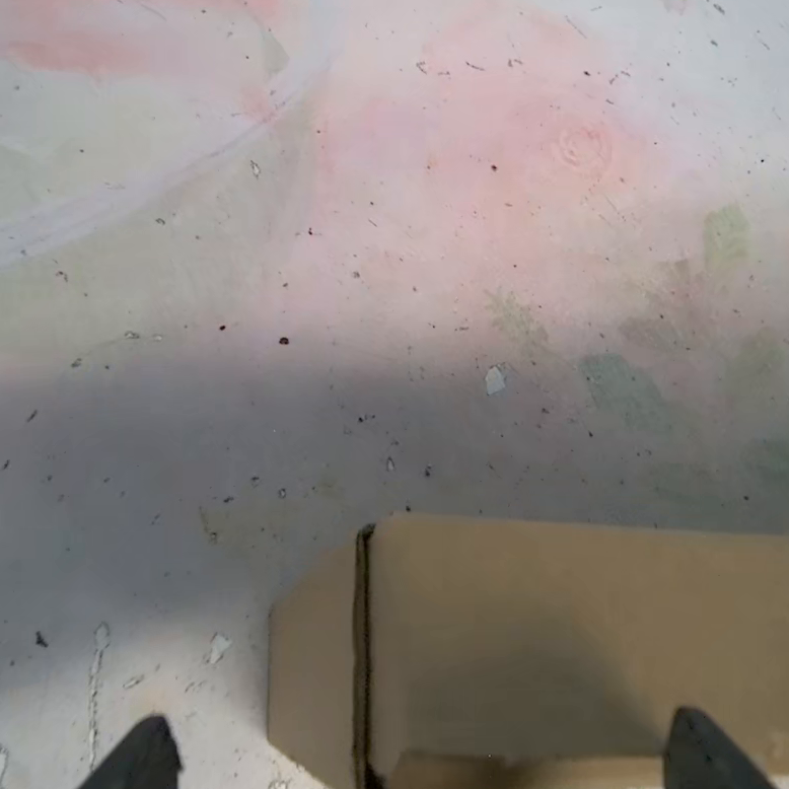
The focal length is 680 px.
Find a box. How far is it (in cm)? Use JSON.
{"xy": [486, 660], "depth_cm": 10.7}
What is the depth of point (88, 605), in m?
0.230
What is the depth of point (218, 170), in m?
0.301
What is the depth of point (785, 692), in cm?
11.5
